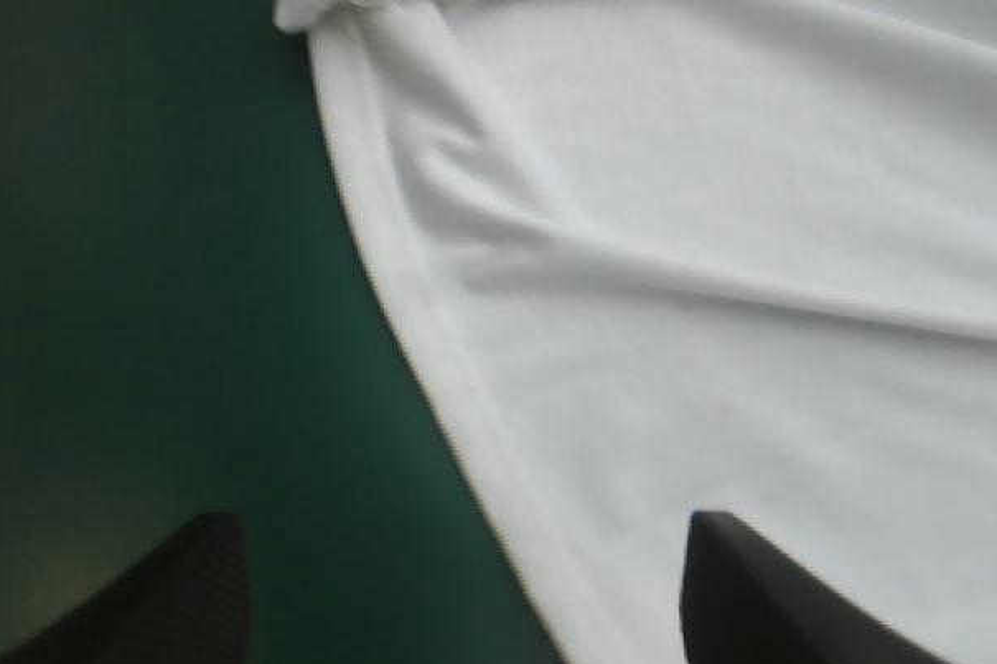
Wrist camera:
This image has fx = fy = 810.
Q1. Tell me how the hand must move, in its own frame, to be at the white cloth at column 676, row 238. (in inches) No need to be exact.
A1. right: 3 inches / up: 0 inches / forward: 8 inches

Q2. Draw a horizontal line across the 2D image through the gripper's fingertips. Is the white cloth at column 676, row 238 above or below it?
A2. above

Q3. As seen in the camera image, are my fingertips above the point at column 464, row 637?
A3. yes

